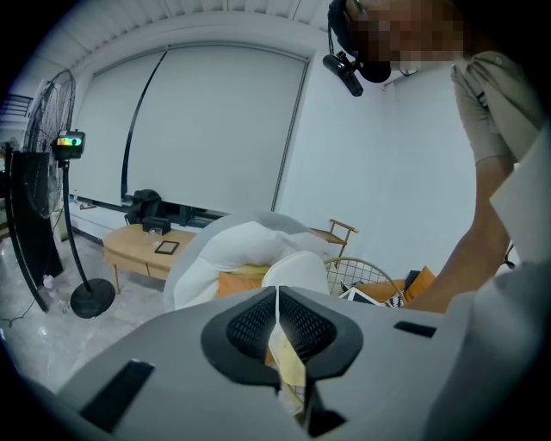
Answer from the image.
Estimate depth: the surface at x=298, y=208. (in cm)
112.9 centimeters
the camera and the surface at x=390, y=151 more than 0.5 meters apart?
Yes
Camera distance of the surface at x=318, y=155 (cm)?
104.5 centimeters
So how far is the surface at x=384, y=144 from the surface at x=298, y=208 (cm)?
128.4 centimeters
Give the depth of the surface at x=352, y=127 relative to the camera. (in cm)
102.0 centimeters
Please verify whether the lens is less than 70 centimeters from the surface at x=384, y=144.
No
